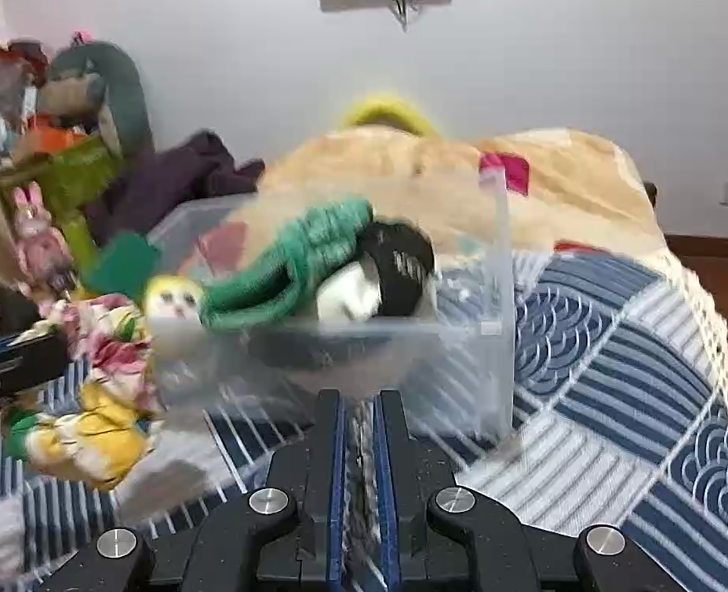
distance from the floral cloth at 106,373 to point 669,119, in meters? A rough figure will do. Just the number.
=> 1.7
The bin at 491,334 — depth, in meters? A rough figure will do. Just the number.
=> 0.2
What distance separates point 113,77 from the camera, in meters? A rough figure will do. Just the number.
=> 1.5
